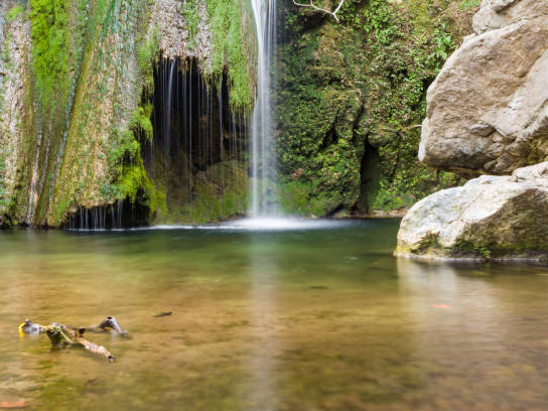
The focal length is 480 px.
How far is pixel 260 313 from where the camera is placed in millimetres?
3514

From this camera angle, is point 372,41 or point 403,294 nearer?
point 403,294

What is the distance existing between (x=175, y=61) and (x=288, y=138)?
14.1 feet

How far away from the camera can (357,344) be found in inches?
110

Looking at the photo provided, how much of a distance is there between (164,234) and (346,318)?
707 centimetres

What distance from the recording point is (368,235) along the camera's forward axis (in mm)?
8919

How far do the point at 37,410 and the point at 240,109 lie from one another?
1033 cm

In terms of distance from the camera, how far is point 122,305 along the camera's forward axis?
3780 mm

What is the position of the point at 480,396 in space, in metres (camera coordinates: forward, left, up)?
(2.12, -0.91, -0.84)

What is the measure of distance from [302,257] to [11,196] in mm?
8388

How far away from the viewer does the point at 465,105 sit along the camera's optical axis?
771 centimetres

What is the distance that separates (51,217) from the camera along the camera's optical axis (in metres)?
11.0

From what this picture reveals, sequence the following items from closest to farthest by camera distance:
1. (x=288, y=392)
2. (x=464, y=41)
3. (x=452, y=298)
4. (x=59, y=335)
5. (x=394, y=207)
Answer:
1. (x=288, y=392)
2. (x=59, y=335)
3. (x=452, y=298)
4. (x=464, y=41)
5. (x=394, y=207)

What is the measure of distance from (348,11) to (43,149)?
9.50 metres

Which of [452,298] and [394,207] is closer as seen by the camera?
[452,298]

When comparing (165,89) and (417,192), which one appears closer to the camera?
(165,89)

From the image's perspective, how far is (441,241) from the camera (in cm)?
582

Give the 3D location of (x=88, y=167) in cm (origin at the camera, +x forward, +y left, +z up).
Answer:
(1040, 410, 83)

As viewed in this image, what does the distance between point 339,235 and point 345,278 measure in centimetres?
419

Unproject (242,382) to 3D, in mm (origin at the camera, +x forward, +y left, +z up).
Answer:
(2315, 155, -860)

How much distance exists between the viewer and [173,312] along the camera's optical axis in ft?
11.6

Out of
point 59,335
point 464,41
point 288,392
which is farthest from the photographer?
point 464,41

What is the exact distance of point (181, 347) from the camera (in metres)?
2.76
